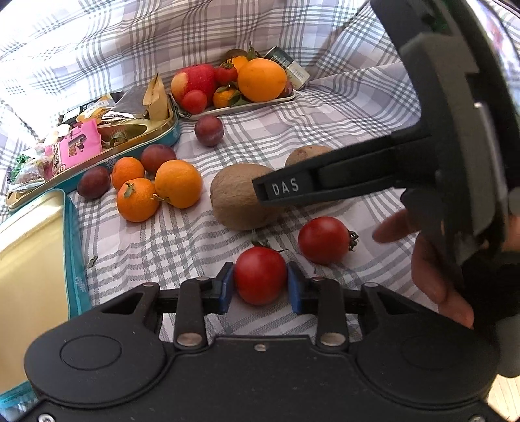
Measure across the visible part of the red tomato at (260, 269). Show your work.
Physical span ≈ 3.6 cm
Opposite edges: (260, 245), (260, 306)
Span in pixels = 306 - 245 = 61 px
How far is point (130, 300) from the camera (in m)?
0.080
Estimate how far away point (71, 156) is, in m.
0.232
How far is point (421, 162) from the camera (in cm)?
6.7
